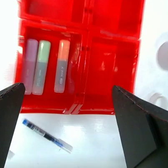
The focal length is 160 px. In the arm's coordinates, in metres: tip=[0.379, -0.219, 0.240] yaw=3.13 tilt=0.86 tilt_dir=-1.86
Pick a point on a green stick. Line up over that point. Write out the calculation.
Green stick: pixel (41, 66)
Where the gripper would land: (40, 71)
Gap right in the picture: about 0.003 m
Gap up in the picture: about 0.011 m
Picture right, in the arm's axes = (cos(yaw), sin(yaw)) = (cos(3.13), sin(3.13)) = (-1.000, 0.012)
Picture up, in the arm's axes = (-sin(yaw), cos(yaw)) = (-0.012, -1.000)
Move = gap right * picture right + gap up * picture up = 0.003 * (-1.000, 0.012) + 0.011 * (-0.012, -1.000) = (-0.003, -0.011) m
New position = tip + move = (0.379, -0.219) + (-0.003, -0.011) = (0.376, -0.230) m
Length of the move = sqrt((-0.003)^2 + (-0.011)^2) = 0.011 m
Lined up already (within 0.02 m)? 0.011 < 0.02, so yes
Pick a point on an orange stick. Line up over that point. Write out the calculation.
Orange stick: pixel (61, 66)
Where the gripper would land: (40, 71)
Gap right in the picture: about 0.046 m
Gap up in the picture: about 0.011 m
Picture right, in the arm's axes = (cos(yaw), sin(yaw)) = (cos(3.13), sin(3.13)) = (-1.000, 0.012)
Picture up, in the arm's axes = (-sin(yaw), cos(yaw)) = (-0.012, -1.000)
Move = gap right * picture right + gap up * picture up = 0.046 * (-1.000, 0.012) + 0.011 * (-0.012, -1.000) = (-0.046, -0.010) m
New position = tip + move = (0.379, -0.219) + (-0.046, -0.010) = (0.333, -0.229) m
Length of the move = sqrt((-0.046)^2 + (-0.010)^2) = 0.047 m
Lined up already (within 0.02 m)? 0.047 >= 0.02, so no
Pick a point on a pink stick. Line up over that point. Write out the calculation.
Pink stick: pixel (30, 66)
Where the gripper would land: (40, 71)
Gap right in the picture: about -0.021 m
Gap up in the picture: about 0.011 m
Picture right, in the arm's axes = (cos(yaw), sin(yaw)) = (cos(3.13), sin(3.13)) = (-1.000, 0.012)
Picture up, in the arm's axes = (-sin(yaw), cos(yaw)) = (-0.012, -1.000)
Move = gap right * picture right + gap up * picture up = -0.021 * (-1.000, 0.012) + 0.011 * (-0.012, -1.000) = (0.021, -0.011) m
New position = tip + move = (0.379, -0.219) + (0.021, -0.011) = (0.400, -0.230) m
Length of the move = sqrt(0.021^2 + (-0.011)^2) = 0.024 m
Lined up already (within 0.02 m)? 0.024 >= 0.02, so no
